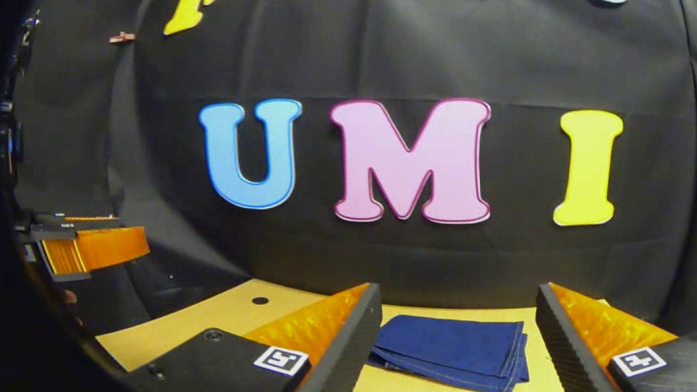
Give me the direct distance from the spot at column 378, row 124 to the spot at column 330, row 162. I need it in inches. 6.2 inches
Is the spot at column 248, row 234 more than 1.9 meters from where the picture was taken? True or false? false
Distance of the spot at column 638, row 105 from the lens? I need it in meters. 0.467 meters
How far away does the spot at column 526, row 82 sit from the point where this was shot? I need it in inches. 22.2 inches
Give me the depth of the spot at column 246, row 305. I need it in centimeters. 88.8 centimeters
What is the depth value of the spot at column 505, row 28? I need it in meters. 0.554 meters
